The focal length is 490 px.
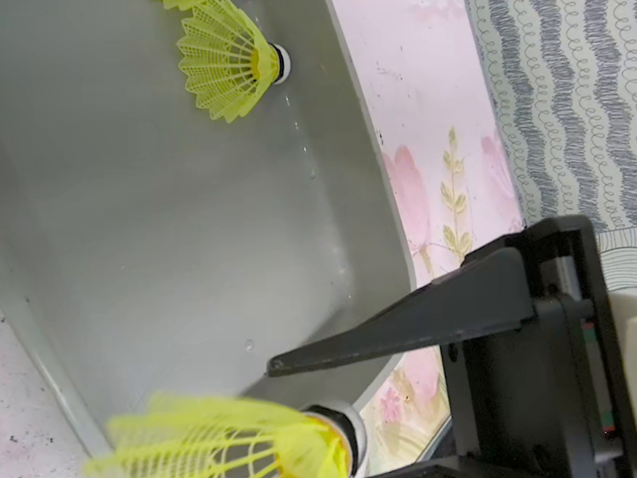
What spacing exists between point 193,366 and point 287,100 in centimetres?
20.3

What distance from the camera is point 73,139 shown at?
0.287 meters

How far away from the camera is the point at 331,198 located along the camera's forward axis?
40.4 centimetres

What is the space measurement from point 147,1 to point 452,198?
1.153ft

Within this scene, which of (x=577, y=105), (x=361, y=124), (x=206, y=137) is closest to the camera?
(x=206, y=137)

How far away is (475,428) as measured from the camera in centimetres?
17.2

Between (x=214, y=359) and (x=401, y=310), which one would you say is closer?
(x=401, y=310)

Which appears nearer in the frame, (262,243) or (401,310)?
(401,310)

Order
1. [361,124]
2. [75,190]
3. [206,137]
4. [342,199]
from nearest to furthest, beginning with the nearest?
[75,190] < [206,137] < [361,124] < [342,199]

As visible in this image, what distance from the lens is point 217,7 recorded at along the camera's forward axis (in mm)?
337

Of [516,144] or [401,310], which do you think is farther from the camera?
[516,144]

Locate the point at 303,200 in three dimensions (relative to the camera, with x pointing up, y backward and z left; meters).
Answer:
(0.027, -0.396, 0.010)

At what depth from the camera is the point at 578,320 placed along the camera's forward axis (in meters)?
0.139

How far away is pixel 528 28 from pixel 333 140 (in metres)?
0.427

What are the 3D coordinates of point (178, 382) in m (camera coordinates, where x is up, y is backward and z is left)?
(-0.084, -0.303, 0.086)

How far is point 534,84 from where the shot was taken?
0.682 m

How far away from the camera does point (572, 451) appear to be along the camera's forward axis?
5.07 inches

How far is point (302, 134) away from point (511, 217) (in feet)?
1.196

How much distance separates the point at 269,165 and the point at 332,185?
54 millimetres

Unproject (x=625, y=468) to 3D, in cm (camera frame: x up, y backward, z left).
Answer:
(-6.2, -13.0, -9.0)

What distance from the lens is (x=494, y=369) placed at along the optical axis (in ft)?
0.549

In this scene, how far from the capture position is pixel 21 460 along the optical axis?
0.803ft

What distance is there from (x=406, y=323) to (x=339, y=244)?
0.269m
